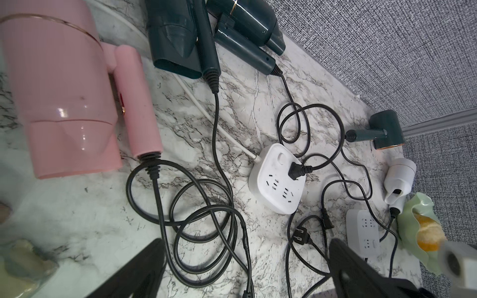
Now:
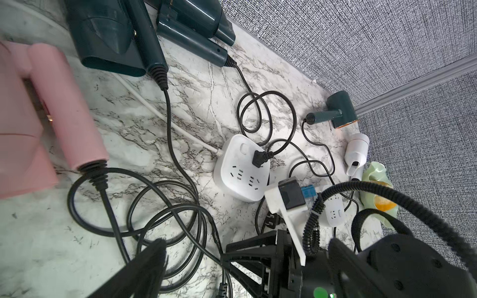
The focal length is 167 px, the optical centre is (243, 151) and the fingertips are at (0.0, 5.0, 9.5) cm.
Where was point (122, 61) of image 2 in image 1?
[185, 64]
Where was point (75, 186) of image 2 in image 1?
[134, 173]
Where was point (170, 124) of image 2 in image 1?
[216, 126]
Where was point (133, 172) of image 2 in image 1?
[181, 167]
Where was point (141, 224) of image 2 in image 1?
[180, 216]
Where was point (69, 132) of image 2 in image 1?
[137, 123]
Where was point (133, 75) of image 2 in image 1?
[191, 77]
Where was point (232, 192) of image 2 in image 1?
[266, 201]
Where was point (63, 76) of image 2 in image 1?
[138, 74]
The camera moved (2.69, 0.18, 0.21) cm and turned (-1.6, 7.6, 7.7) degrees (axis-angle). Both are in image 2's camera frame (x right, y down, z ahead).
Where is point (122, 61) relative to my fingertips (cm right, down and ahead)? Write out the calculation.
Same point in image 1: (185, 64)
Lens distortion: small
Corrected for the turn = (185, 64) rotated by (1.6, -7.6, -7.7) degrees = (145, 63)
Disparity in x = 145 - 122 = 23 px
Pixels from centre = 145 - 243 = -98 px
Depth = (focal length * move right - pixels from centre * move ahead) / disparity = (167 * 2.69 - (-98) * 0.21) / 23 = (449.23 - (-20.58)) / 23 = 469.81 / 23 = 20.4 cm
Right of the camera ≈ -14.8 cm
Down from the camera ≈ -10.3 cm
From the fingertips = (right, down, depth) - fingertips = (-14.8, -10.3, 20.4) - (0.0, 5.0, 9.5) = (-14.8, -15.3, 10.9) cm
Would closing now pinch that exact spot? no
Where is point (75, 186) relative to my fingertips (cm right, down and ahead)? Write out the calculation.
Same point in image 1: (134, 173)
Lens distortion: small
Corrected for the turn = (134, 173) rotated by (1.6, -7.6, -7.7) degrees = (104, 188)
Disparity in x = 104 - 75 = 29 px
Pixels from centre = 104 - 243 = -139 px
Depth = (focal length * move right - pixels from centre * move ahead) / disparity = (167 * 2.69 - (-139) * 0.21) / 29 = (449.23 - (-29.19)) / 29 = 478.42 / 29 = 16.5 cm
Right of the camera ≈ -16.7 cm
Down from the camera ≈ 3.2 cm
From the fingertips = (right, down, depth) - fingertips = (-16.7, 3.2, 16.5) - (0.0, 5.0, 9.5) = (-16.7, -1.8, 7.0) cm
Would closing now pinch that exact spot? no
